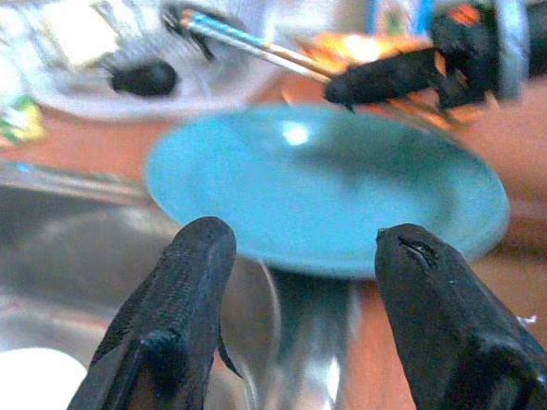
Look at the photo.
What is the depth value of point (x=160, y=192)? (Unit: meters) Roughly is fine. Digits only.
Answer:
0.21
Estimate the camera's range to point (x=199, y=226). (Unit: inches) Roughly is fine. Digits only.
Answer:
4
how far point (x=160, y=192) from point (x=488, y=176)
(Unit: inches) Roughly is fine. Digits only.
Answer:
8
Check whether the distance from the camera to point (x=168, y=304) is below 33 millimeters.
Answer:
No.
